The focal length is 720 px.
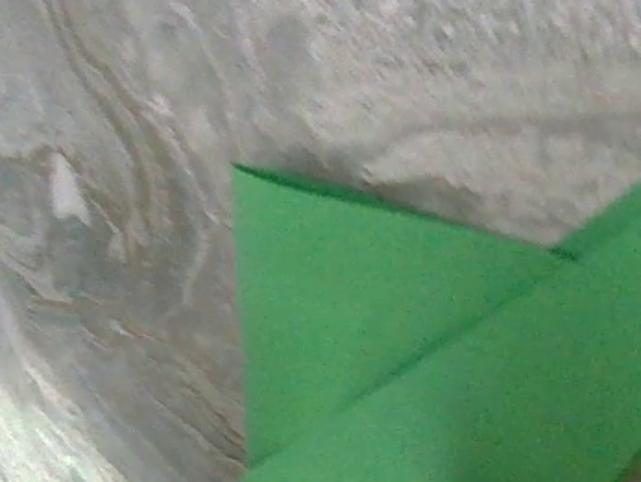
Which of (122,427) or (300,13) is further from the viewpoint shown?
(122,427)

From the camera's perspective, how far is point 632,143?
7.4 centimetres

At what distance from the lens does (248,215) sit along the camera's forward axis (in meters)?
0.110

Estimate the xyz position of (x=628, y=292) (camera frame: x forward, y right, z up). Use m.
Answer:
(0.063, 0.028, -0.005)

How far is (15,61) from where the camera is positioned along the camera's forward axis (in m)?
0.196

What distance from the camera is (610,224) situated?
77 millimetres

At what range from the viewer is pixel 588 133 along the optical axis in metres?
0.077

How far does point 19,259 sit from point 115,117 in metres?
0.088

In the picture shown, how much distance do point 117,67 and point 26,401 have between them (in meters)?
0.148

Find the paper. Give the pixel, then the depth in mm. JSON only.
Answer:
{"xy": [455, 348], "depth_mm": 80}

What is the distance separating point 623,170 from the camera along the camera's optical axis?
0.246 ft

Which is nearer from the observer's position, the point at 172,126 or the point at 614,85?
the point at 614,85

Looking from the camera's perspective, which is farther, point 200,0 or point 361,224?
point 200,0

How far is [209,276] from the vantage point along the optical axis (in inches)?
5.69

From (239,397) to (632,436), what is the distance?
3.54 inches

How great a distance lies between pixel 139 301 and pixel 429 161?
0.097 metres

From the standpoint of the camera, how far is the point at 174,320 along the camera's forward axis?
0.526 ft

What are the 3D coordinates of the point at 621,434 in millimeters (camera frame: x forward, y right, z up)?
(70, 31, -20)
